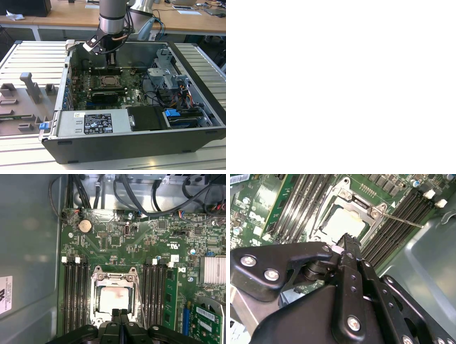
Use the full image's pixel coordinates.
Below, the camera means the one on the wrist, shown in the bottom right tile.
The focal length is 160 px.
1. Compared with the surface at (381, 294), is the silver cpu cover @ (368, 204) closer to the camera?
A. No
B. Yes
A. No
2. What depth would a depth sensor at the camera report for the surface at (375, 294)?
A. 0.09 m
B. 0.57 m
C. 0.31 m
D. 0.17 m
A. 0.09 m
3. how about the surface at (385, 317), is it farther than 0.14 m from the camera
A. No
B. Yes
A. No
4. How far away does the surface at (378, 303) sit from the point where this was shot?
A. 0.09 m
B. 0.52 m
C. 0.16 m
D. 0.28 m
A. 0.09 m
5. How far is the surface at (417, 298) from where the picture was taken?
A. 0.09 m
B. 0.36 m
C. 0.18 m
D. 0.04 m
C. 0.18 m
